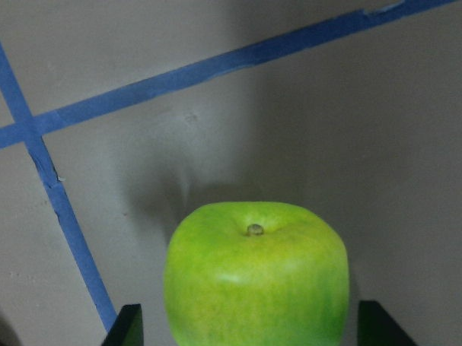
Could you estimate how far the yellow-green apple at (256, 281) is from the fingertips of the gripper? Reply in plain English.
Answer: The separation between the fingertips and the yellow-green apple at (256, 281) measures 1.7 in.
